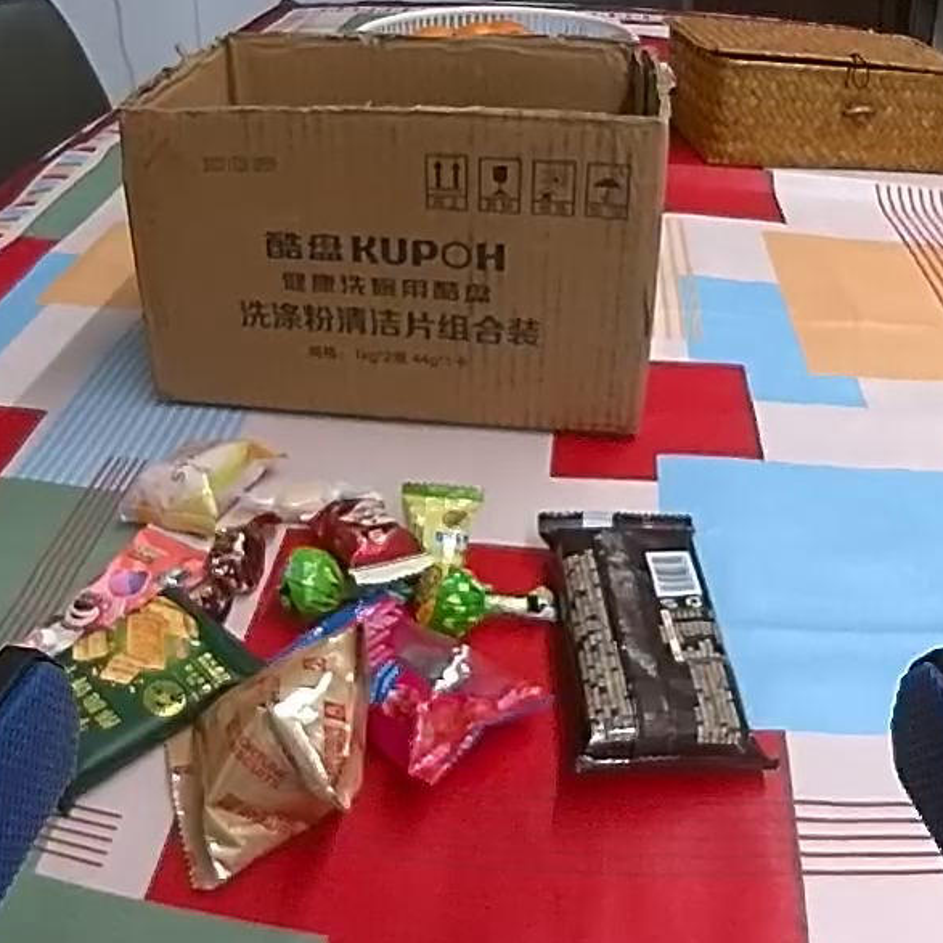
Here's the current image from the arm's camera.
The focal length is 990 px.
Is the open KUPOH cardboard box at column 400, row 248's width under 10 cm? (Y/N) N.
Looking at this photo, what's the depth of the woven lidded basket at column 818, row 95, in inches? 29.7 in.
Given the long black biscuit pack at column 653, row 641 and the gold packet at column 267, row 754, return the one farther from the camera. The long black biscuit pack.
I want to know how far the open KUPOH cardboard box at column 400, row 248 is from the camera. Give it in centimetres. 41.1 cm.
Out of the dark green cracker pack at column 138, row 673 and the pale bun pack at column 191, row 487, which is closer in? The dark green cracker pack.
